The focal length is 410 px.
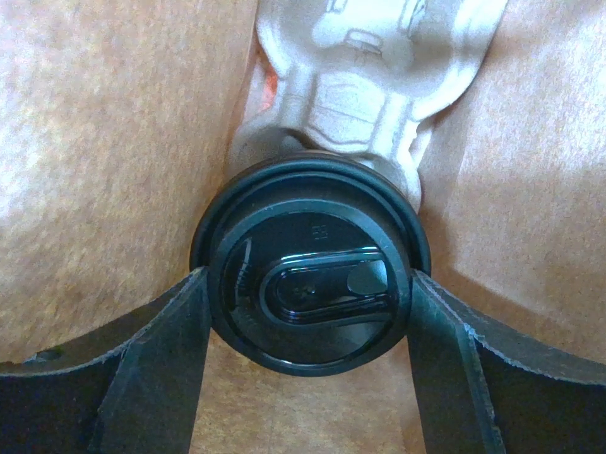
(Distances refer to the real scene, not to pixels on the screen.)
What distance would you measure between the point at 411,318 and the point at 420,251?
0.074 feet

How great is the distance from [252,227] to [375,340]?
56 mm

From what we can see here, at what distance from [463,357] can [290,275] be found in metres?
0.060

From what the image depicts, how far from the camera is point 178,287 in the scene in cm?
12.3

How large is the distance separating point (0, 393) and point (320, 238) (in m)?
0.093

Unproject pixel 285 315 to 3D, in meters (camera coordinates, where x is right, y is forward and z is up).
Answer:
(-0.006, 0.137, -0.030)

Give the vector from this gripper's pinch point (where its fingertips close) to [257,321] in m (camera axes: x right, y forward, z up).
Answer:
(-0.018, -0.011, -0.011)

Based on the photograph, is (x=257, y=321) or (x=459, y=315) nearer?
(x=459, y=315)

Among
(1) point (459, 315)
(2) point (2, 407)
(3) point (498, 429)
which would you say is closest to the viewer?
(2) point (2, 407)

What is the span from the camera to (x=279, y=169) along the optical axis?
13.3cm

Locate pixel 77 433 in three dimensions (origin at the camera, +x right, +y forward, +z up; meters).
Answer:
(-0.034, 0.063, -0.032)

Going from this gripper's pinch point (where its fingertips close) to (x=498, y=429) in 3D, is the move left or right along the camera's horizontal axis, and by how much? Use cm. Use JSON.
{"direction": "right", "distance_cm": 3.3}

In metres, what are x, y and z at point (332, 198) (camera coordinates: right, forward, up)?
(0.009, 0.125, 0.009)

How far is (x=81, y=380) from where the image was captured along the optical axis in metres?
0.063

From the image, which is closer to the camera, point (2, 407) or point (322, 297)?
point (2, 407)

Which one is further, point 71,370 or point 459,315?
point 459,315

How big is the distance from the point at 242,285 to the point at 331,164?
0.049m

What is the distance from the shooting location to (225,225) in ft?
0.430

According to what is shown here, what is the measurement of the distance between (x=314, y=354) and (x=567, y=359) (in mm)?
84

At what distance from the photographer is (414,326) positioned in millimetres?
134

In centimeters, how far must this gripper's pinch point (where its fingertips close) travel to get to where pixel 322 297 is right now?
1.4

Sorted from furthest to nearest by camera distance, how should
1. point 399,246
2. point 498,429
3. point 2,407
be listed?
point 399,246 > point 498,429 > point 2,407

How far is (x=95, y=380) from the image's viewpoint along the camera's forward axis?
67 mm

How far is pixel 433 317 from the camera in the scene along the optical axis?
0.114 m

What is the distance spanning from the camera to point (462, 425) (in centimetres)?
9.2

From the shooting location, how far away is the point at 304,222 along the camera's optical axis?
0.129m
